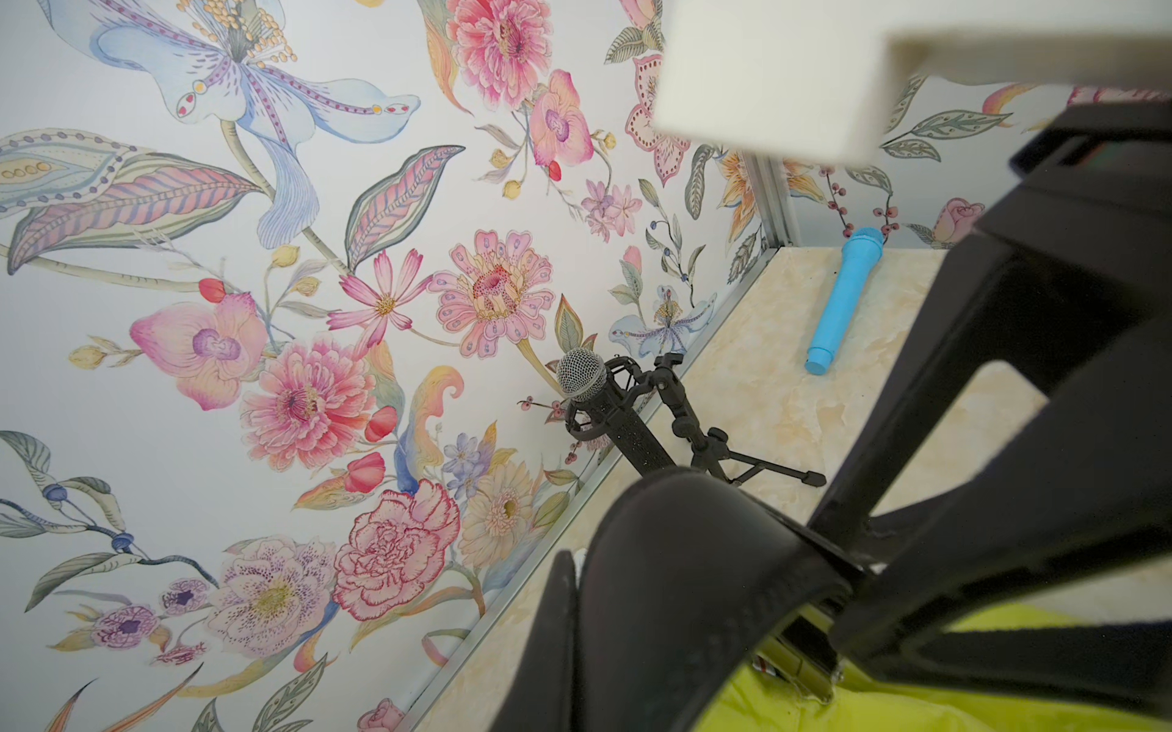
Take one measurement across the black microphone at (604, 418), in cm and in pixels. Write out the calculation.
Actual size ≈ 6.6 cm
Endpoints: (576, 438), (632, 400)
Size in the image = √((632 - 576)² + (438 - 400)²) = 68 px
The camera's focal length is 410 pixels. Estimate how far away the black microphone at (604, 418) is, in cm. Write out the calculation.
Distance = focal length · actual size / size in the image = 410 · 6.6 / 68 = 39.8 cm
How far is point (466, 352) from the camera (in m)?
0.48
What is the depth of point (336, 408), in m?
0.41
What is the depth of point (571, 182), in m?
0.51
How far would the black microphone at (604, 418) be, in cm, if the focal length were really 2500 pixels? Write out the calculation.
Distance = focal length · actual size / size in the image = 2500 · 6.6 / 68 = 242.6 cm
